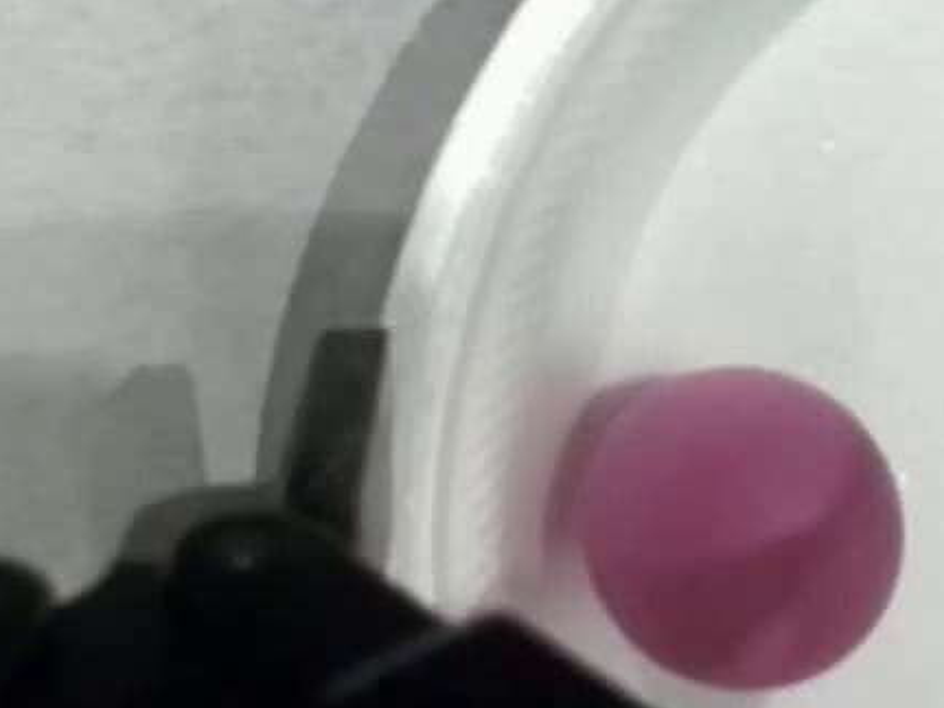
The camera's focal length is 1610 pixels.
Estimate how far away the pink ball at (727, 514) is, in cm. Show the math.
True size ≈ 3.9 cm
Edge pixels: (727, 369), (727, 691)
Size in pixels = 691 − 369 = 322 px
Depth = focal length × true size / size in pixels = 1610 × 3.9 / 322 = 19.5 cm
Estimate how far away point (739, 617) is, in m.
0.189
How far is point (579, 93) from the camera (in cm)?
18.7
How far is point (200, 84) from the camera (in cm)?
19.5
